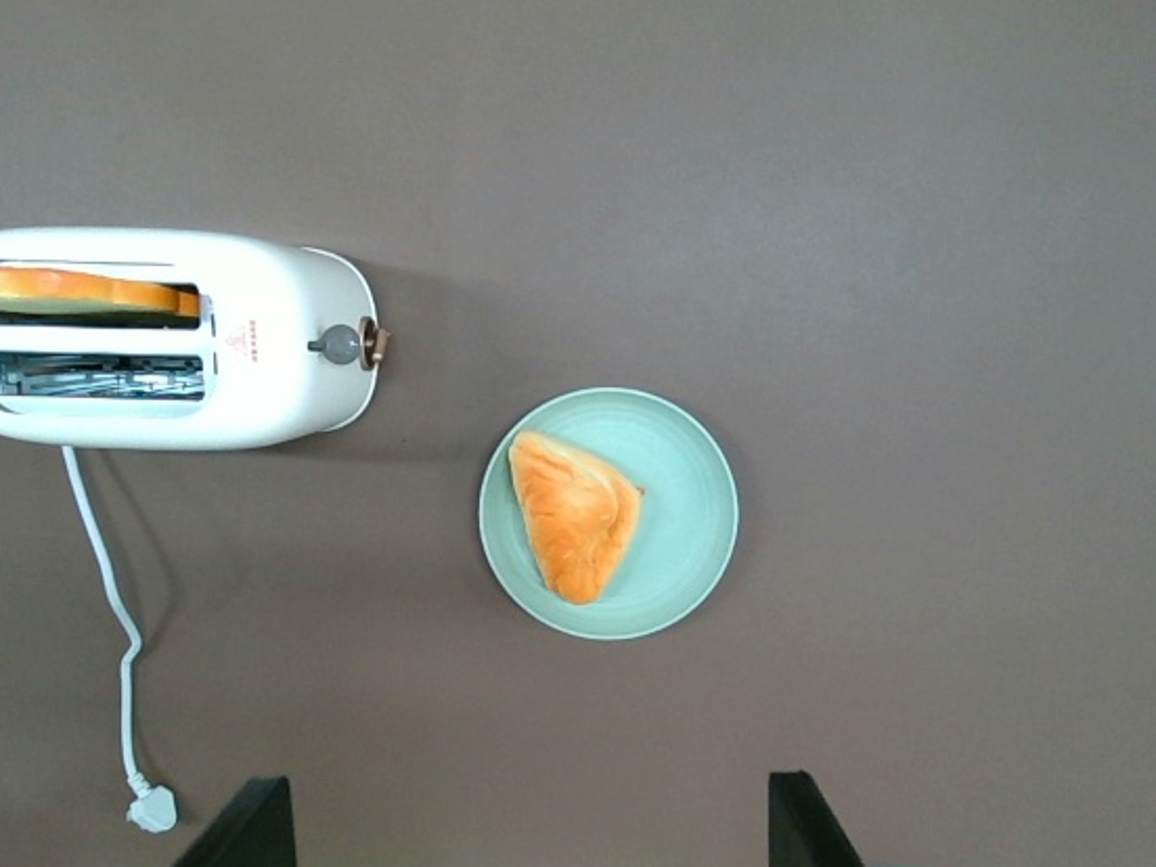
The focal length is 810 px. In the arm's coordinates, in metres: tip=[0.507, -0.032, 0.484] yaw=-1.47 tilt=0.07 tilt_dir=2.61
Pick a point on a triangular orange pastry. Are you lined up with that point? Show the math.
Triangular orange pastry: pixel (583, 509)
Spot straight below the gripper: (605, 443)
Error right in the image ≈ -0.016 m
Error up in the image ≈ -0.044 m
Image right, in the arm's axes = (cos(yaw), sin(yaw)) = (cos(-1.47), sin(-1.47)) = (0.101, -0.995)
Image up, in the arm's axes = (-sin(yaw), cos(yaw)) = (0.995, 0.101)
Move = error right × image right + error up × image up = -0.016 × (0.101, -0.995) + (-0.044) × (0.995, 0.101) = (-0.045, 0.011) m
Target = tip + move = (0.507, -0.032) + (-0.045, 0.011) = (0.462, -0.021) m
Distance to move = √((-0.045)² + 0.011²) = 0.046 m
Lined up (within 0.02 m)? 0.046 ≥ 0.02, so no
